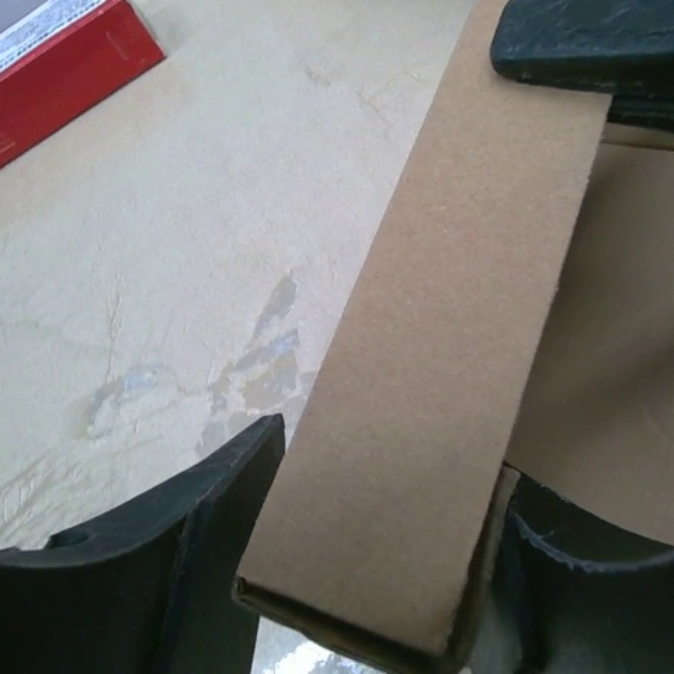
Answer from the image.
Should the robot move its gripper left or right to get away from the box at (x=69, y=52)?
right
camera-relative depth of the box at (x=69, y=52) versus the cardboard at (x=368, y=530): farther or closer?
farther
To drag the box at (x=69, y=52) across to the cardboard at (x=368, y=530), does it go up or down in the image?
down
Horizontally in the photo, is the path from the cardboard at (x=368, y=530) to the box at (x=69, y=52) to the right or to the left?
left
